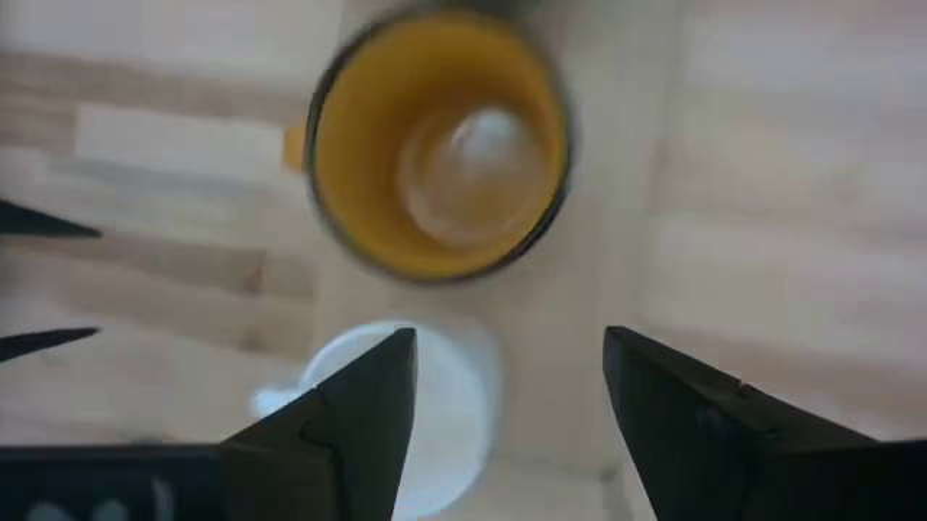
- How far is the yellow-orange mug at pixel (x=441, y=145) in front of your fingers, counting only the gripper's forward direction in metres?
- Estimated 0.202 m.
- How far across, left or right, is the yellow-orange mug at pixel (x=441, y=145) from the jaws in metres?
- 0.026 m to the left, roughly.
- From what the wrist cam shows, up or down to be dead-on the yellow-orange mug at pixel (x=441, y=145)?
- That's a move up.
